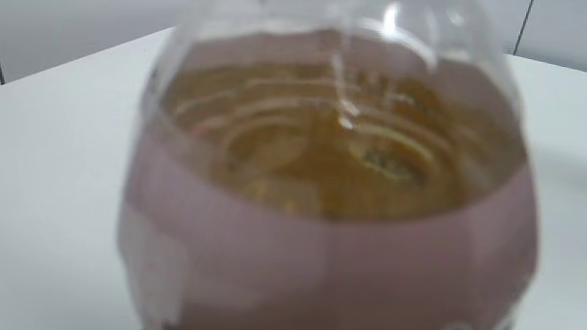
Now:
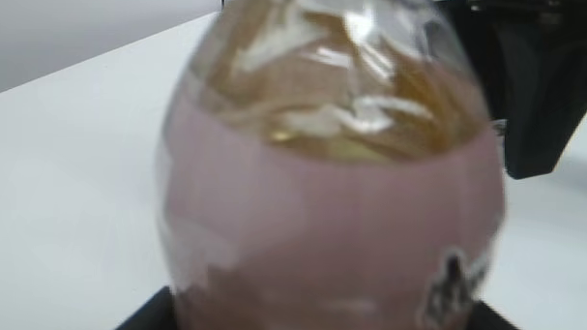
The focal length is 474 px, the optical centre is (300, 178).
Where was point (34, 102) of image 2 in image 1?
[74, 84]
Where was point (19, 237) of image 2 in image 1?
[58, 215]
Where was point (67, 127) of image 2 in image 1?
[105, 110]
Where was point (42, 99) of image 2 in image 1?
[82, 81]
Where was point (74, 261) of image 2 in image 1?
[111, 242]
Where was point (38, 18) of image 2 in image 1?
[79, 2]
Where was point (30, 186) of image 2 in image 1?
[69, 166]
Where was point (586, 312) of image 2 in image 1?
out of view
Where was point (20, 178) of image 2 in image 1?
[60, 158]
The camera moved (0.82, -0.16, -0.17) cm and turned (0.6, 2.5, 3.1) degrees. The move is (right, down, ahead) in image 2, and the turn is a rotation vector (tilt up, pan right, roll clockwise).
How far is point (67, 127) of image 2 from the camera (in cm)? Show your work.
In image 1: (105, 110)
Lens distortion: small
With the camera's turn undone = (105, 110) rotated by (-0.6, -2.5, -3.1) degrees = (77, 125)
Parallax in x = 77 - 67 = 10 px
Pixels from centre = 77 - 300 = -223 px
Depth = (focal length * move right - pixels from centre * move ahead) / parallax = (474 * 0.82 - (-223) * (-0.17)) / 10 = (388.68 - 37.91) / 10 = 350.77 / 10 = 35.1 cm
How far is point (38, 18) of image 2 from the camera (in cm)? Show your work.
In image 1: (79, 2)
Lens distortion: small
With the camera's turn undone = (79, 2) rotated by (-0.6, -2.5, -3.1) degrees = (45, 17)
Parallax in x = 45 - 38 = 7 px, too small to triangulate
Depth by eye ≈ 52.7 cm
